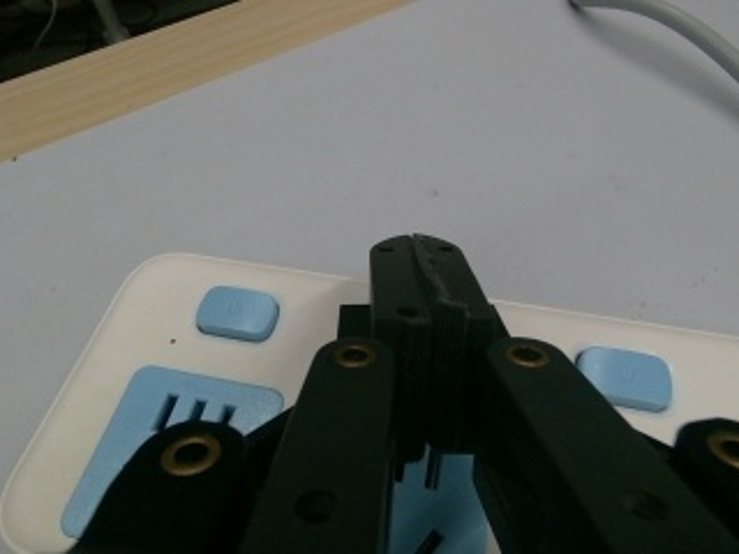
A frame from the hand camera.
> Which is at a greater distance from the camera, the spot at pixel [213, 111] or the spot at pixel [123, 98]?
the spot at pixel [123, 98]
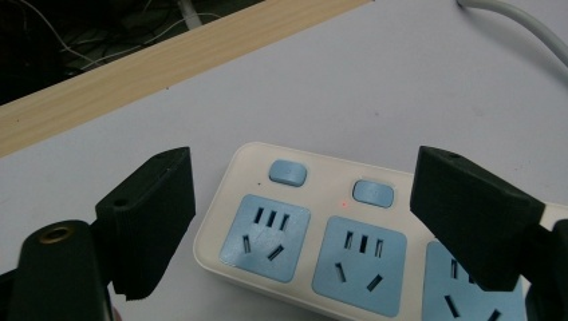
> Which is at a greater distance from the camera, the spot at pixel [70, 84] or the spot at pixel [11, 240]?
the spot at pixel [70, 84]
